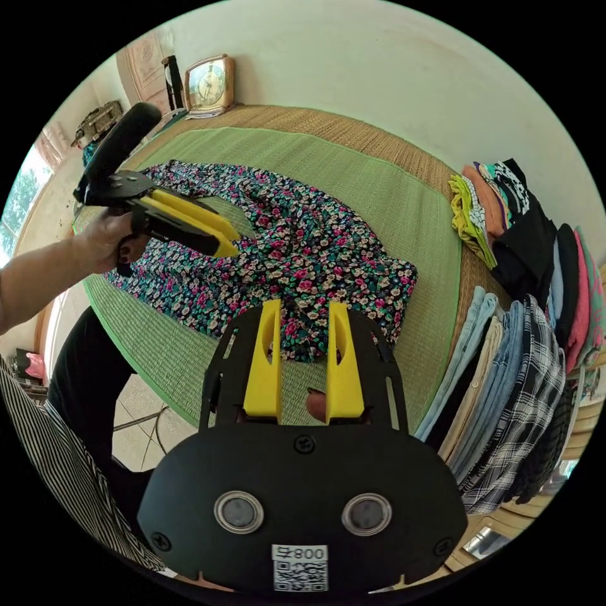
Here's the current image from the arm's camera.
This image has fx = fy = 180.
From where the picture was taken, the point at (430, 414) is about 19.1 centimetres away.
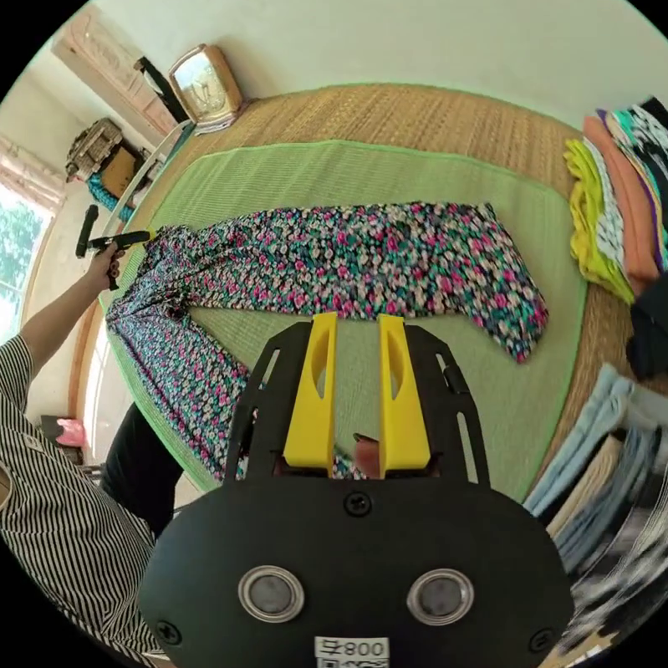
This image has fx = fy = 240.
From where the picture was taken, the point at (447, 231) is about 24.0 centimetres away.
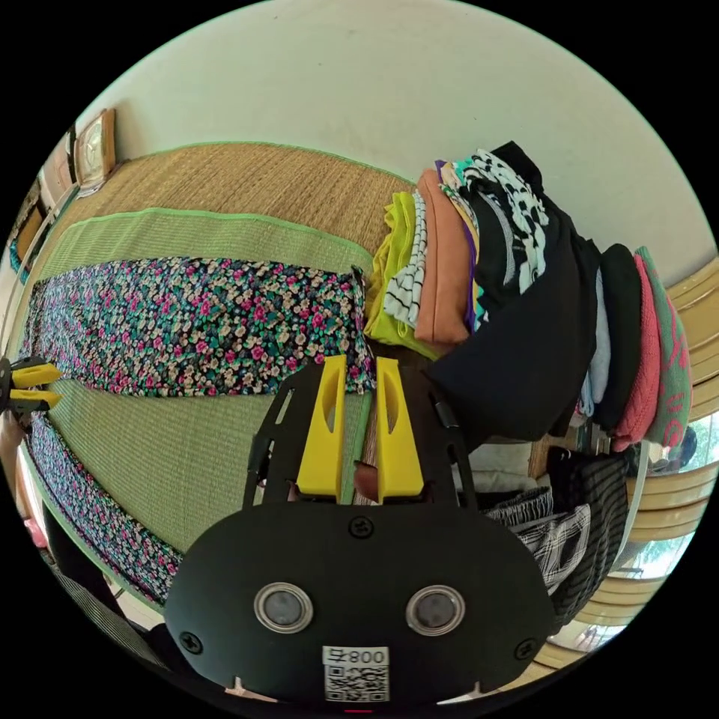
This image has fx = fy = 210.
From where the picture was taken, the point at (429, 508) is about 4.9 centimetres away.
